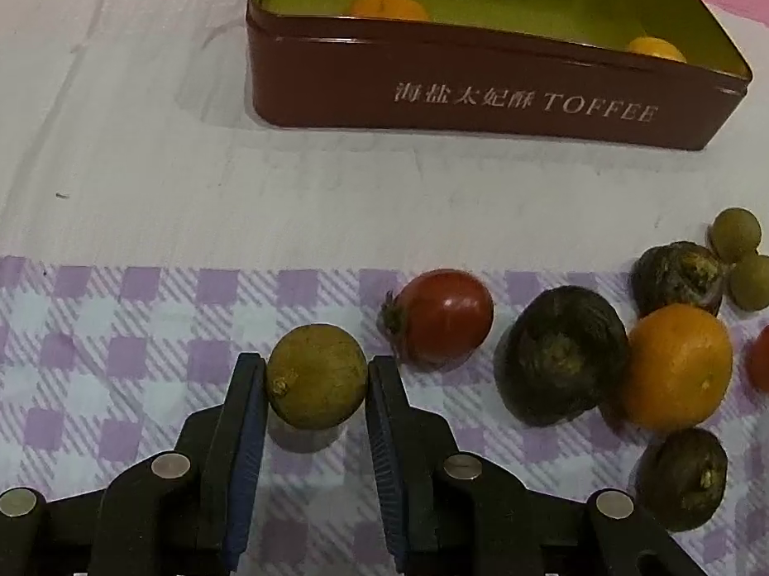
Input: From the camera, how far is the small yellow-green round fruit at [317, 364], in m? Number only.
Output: 0.111
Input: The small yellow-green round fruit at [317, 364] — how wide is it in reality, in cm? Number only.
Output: 2.3
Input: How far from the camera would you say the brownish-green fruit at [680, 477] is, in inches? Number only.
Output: 4.4
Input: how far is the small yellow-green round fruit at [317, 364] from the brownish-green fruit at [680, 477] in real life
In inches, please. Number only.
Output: 4.7
